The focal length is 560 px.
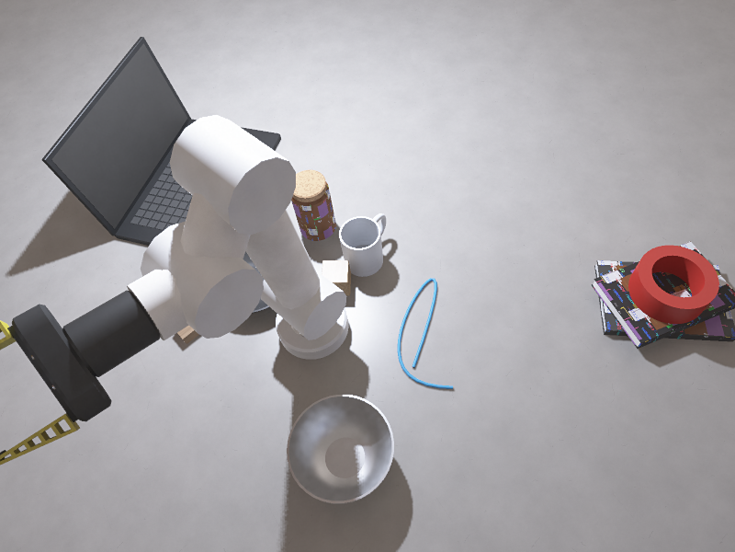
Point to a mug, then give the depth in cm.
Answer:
[362,237], 101.9 cm

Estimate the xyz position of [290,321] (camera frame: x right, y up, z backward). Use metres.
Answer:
(-0.115, -0.068, -0.838)

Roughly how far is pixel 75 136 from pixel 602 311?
0.944 m

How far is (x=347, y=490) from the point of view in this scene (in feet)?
2.615

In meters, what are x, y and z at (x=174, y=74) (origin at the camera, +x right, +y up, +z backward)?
(-0.468, 0.485, -1.355)

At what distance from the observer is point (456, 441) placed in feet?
2.743

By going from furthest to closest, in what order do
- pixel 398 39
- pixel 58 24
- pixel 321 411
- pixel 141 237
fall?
pixel 58 24
pixel 398 39
pixel 141 237
pixel 321 411

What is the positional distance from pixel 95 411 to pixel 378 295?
20.78 inches

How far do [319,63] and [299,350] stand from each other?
75.9 cm

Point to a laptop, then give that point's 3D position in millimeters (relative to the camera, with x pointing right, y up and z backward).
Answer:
(130,150), at (-463, 244, -1092)

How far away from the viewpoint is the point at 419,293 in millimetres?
973

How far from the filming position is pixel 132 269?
105.3 cm

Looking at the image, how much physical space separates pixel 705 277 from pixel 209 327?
734 mm

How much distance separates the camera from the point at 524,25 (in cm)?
135.1

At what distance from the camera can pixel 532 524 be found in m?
0.768

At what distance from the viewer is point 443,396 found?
34.40 inches

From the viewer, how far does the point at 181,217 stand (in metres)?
1.096

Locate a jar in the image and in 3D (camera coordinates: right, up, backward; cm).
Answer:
[313, 205], at (-9.2, 12.1, -96.2)

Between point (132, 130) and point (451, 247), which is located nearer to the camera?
point (451, 247)

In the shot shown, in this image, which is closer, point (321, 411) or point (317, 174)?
point (321, 411)
